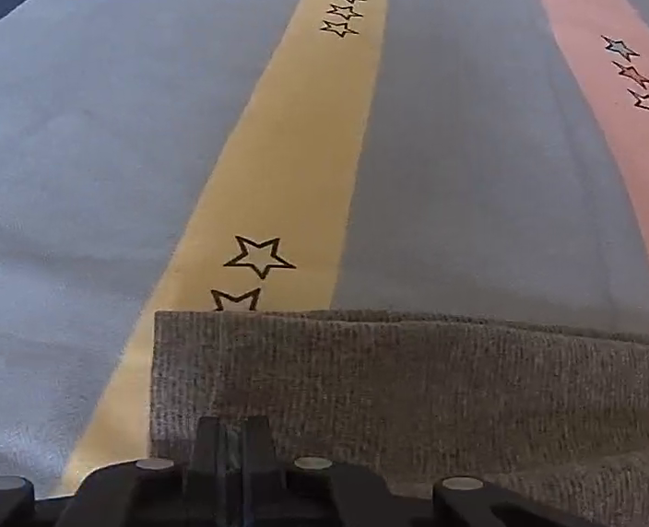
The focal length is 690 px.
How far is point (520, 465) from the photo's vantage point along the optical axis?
186 mm

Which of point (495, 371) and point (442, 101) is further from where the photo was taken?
point (442, 101)

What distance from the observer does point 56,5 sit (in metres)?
0.380

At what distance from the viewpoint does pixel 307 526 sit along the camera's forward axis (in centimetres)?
10.2

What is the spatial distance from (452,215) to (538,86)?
0.574 feet

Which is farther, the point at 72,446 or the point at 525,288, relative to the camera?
the point at 525,288

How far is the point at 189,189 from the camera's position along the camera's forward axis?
0.878ft

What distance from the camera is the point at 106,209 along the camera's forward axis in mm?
250

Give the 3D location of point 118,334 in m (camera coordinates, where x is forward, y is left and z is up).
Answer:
(0.206, 0.064, -0.022)

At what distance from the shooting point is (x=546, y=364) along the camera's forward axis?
206 mm

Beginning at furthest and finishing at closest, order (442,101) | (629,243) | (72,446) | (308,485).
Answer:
(442,101)
(629,243)
(72,446)
(308,485)

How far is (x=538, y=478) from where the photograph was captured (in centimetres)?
17.0

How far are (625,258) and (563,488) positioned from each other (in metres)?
0.157

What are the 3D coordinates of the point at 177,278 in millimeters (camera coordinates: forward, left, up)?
(230, 50, -5)

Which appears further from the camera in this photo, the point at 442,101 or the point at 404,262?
the point at 442,101

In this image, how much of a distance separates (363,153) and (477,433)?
0.156m

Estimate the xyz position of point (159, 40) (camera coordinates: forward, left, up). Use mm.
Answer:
(360, 89, 124)

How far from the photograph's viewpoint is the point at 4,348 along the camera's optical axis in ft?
0.634

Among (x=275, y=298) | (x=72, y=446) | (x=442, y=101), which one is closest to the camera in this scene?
(x=72, y=446)

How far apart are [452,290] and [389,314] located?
0.167 feet

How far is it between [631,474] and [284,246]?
0.145 m

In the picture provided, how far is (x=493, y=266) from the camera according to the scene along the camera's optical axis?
26.8cm
